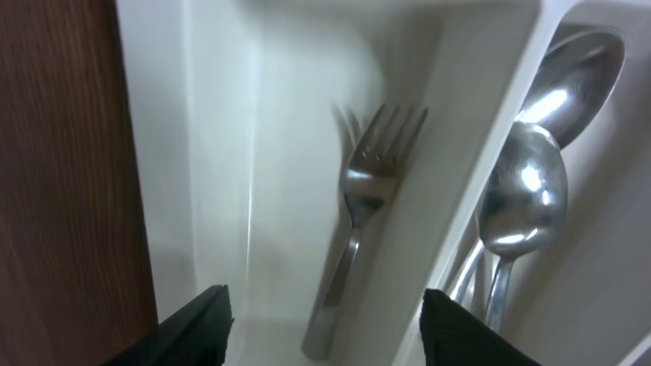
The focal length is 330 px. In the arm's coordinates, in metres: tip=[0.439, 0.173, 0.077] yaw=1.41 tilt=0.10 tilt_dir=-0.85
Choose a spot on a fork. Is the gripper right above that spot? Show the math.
Fork: pixel (369, 181)
Where the gripper would land: (334, 170)
Offset right in the image ≈ 0.018 m
Offset up in the image ≈ -0.002 m
Image right, in the arm's axes = (cos(yaw), sin(yaw)) = (cos(1.41), sin(1.41)) = (0.160, 0.987)
Image up, in the arm's axes = (-sin(yaw), cos(yaw)) = (-0.987, 0.160)
Move = offset right × image right + offset up × image up = 0.018 × (0.160, 0.987) + (-0.002) × (-0.987, 0.160) = (0.005, 0.017) m
Goal = tip + move = (0.439, 0.173) + (0.005, 0.017) = (0.444, 0.190) m
Length of the move = √(0.005² + 0.017²) = 0.018 m
Lined up (within 0.02 m)? 0.018 < 0.02, so yes
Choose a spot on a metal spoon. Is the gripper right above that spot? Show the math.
Metal spoon: pixel (521, 218)
Where the gripper would land: (334, 170)
Offset right in the image ≈ 0.088 m
Offset up in the image ≈ -0.011 m
Image right, in the arm's axes = (cos(yaw), sin(yaw)) = (cos(1.41), sin(1.41)) = (0.160, 0.987)
Image up, in the arm's axes = (-sin(yaw), cos(yaw)) = (-0.987, 0.160)
Move = offset right × image right + offset up × image up = 0.088 × (0.160, 0.987) + (-0.011) × (-0.987, 0.160) = (0.025, 0.085) m
Goal = tip + move = (0.439, 0.173) + (0.025, 0.085) = (0.464, 0.258) m
Length of the move = √(0.025² + 0.085²) = 0.089 m
Lined up (within 0.02 m)? 0.089 ≥ 0.02, so no
